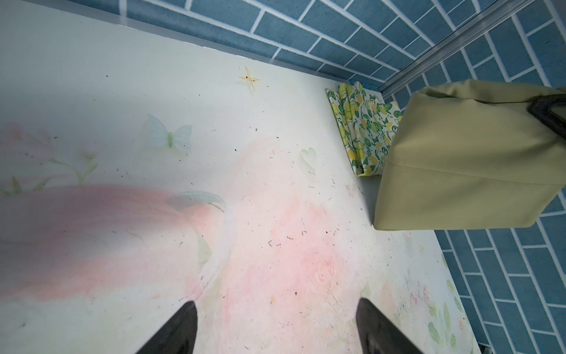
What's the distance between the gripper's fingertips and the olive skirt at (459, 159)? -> 30.8 cm
